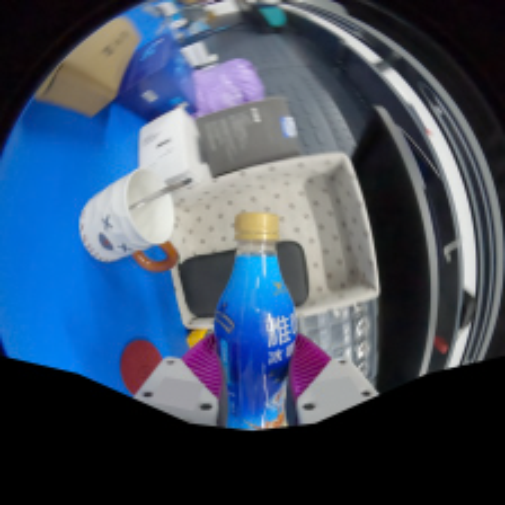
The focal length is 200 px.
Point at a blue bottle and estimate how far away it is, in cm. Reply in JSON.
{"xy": [255, 323], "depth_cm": 9.7}
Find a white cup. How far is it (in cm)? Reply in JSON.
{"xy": [109, 231], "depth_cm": 14.3}
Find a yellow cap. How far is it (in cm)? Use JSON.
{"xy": [249, 224], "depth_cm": 10.7}
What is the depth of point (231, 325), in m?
0.100
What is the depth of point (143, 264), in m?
0.220
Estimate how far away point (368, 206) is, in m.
0.440
